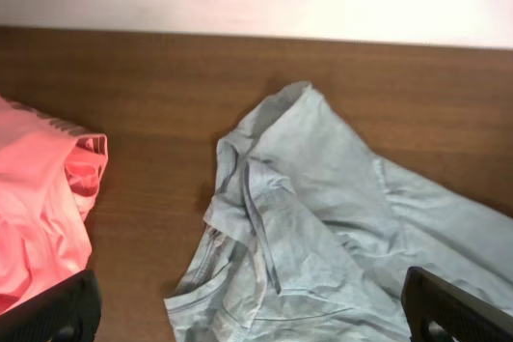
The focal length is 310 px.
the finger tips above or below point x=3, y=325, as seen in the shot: above
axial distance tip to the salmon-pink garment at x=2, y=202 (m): 0.196
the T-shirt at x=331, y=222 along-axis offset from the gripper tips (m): 0.213
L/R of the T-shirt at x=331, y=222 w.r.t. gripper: right
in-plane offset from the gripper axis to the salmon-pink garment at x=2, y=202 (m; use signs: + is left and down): +0.252, +0.090
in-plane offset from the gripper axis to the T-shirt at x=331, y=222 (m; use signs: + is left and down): -0.085, +0.125
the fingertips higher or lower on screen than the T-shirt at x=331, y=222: lower
